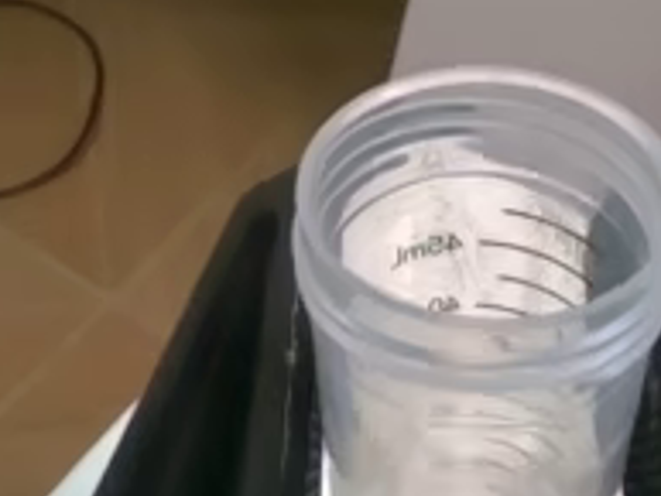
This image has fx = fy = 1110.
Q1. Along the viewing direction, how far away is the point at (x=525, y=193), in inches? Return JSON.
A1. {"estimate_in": 4.5}

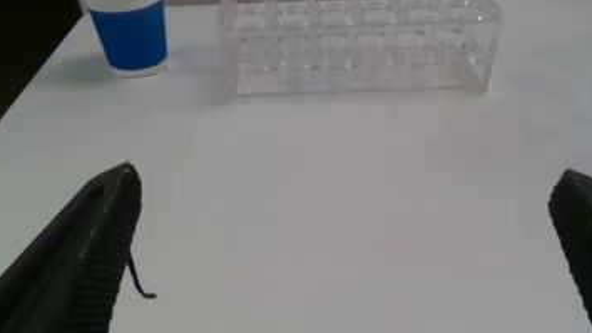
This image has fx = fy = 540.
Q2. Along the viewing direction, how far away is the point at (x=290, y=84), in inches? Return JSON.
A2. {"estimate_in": 19.5}

